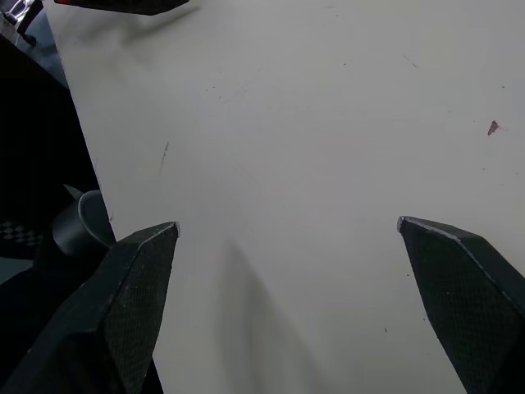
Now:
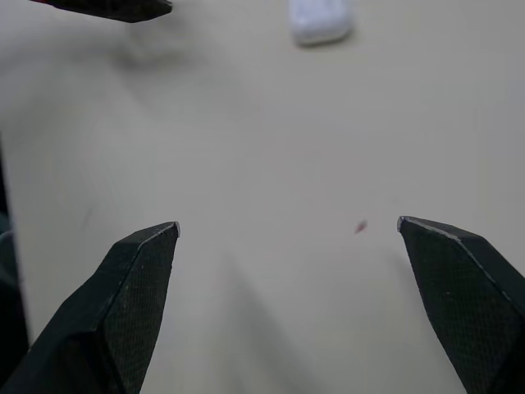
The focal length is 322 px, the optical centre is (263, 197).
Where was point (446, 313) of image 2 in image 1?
on the gripper
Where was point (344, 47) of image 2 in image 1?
out of view
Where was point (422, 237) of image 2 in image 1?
on the gripper
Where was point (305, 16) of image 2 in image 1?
out of view
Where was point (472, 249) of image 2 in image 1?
on the gripper
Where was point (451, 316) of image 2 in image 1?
on the gripper
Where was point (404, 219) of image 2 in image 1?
on the gripper
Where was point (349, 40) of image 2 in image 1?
out of view
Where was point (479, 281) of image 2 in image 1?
on the gripper
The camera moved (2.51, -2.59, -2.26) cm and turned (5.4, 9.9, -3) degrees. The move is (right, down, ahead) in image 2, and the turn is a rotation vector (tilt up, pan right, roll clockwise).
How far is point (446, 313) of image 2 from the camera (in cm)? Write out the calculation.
In image 1: it moves with the camera, so can't triangulate
Depth ~ 7.7 cm
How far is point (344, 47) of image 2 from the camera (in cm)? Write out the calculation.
In image 1: out of view, so can't triangulate
Depth ~ 24.3 cm
